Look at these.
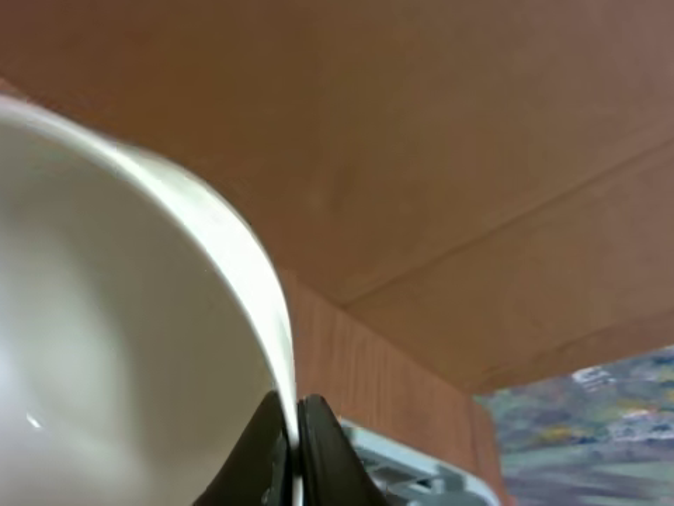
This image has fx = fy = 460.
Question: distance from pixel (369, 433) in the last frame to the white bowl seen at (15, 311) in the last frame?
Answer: 7.0 inches

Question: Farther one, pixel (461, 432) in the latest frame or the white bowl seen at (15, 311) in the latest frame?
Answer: pixel (461, 432) in the latest frame

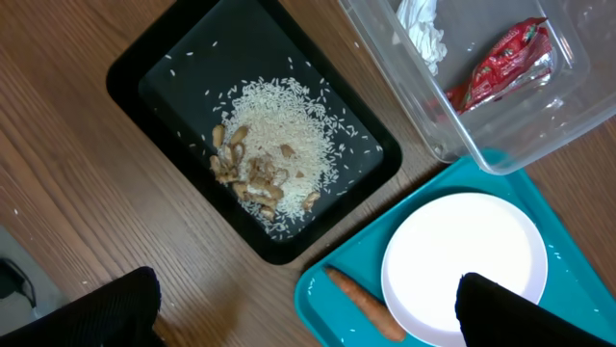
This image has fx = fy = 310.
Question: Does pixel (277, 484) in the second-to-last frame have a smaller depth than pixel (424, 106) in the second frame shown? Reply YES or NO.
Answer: YES

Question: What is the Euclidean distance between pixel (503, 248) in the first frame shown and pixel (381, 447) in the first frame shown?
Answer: 8.9 inches

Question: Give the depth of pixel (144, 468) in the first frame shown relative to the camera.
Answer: 5.1 inches

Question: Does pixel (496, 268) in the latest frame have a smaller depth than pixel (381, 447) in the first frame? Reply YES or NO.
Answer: NO

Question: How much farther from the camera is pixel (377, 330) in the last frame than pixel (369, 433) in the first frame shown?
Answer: 5.6 inches

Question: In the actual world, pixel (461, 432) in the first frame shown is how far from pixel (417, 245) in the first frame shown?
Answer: 8.9 inches

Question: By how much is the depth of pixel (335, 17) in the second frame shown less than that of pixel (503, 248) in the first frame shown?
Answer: 2.7 inches

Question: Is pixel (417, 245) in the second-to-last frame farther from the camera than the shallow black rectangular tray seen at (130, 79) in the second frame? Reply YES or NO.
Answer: YES

